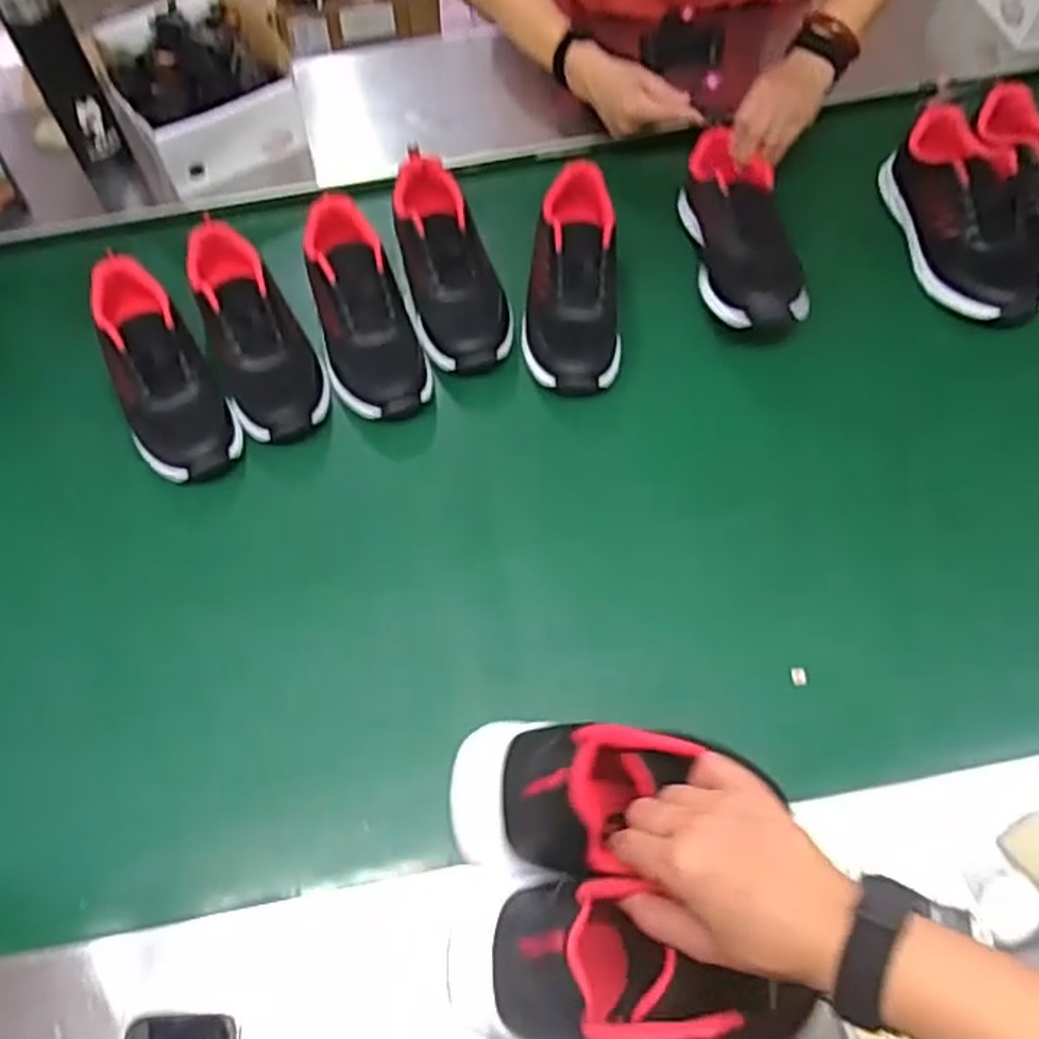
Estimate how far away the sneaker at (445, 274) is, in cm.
93.0
